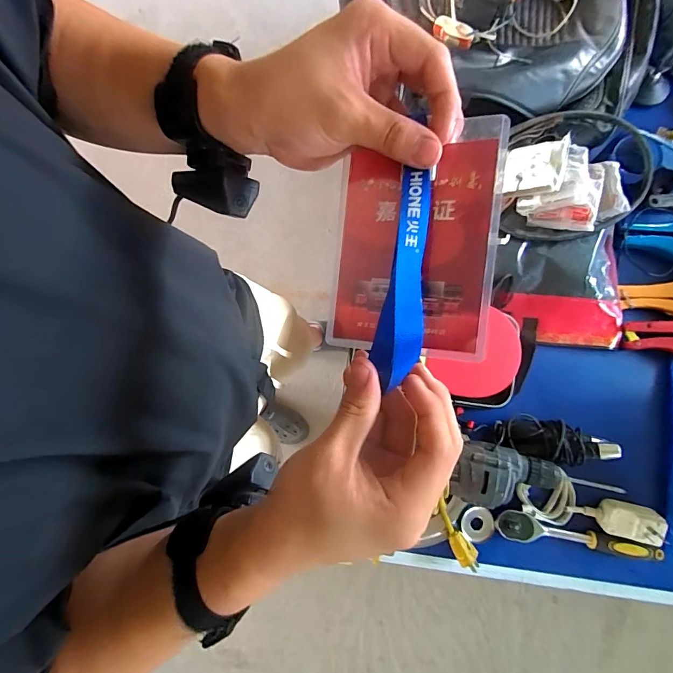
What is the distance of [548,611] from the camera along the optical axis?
3.870 feet

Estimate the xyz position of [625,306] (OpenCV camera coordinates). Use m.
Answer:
(0.496, -0.052, 0.668)

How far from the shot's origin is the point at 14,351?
0.193 metres

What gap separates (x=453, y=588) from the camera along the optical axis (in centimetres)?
120.2

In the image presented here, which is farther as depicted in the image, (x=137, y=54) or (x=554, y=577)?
(x=554, y=577)

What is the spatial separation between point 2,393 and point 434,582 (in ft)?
4.452

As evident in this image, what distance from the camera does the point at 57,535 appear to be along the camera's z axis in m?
0.233

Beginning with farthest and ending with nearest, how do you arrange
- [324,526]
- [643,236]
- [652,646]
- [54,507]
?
1. [652,646]
2. [643,236]
3. [54,507]
4. [324,526]

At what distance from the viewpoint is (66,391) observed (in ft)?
0.716

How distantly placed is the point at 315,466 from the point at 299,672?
1333 millimetres

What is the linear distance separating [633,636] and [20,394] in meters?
1.680

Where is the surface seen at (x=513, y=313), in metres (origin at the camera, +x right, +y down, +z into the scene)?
(0.305, -0.040, 0.671)

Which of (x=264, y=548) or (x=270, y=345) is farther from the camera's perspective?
(x=270, y=345)

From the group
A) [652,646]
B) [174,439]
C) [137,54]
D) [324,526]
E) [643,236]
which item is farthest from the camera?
[652,646]

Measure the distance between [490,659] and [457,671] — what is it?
0.104 m

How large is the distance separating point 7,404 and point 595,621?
5.411 ft

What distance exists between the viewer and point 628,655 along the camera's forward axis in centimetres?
114.9

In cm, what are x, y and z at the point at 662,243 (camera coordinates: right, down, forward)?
(57.9, -16.6, 69.0)

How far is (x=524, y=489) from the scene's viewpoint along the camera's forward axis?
0.596 meters

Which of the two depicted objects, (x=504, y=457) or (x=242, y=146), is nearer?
(x=242, y=146)

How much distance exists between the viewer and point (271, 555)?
20.5cm

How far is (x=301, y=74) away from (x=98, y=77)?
0.168 metres

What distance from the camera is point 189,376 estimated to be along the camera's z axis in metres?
0.326
